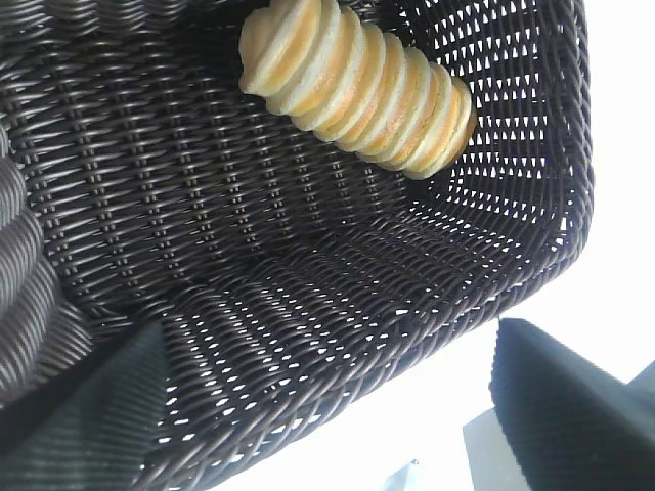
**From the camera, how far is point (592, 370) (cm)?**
~10 cm.

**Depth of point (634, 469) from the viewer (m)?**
~0.08 m.

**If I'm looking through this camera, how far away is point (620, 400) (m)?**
~0.09 m.

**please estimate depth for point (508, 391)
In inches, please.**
~5 in.

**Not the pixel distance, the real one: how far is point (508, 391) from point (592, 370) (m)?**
~0.02 m.

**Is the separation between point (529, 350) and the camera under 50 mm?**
Nope.

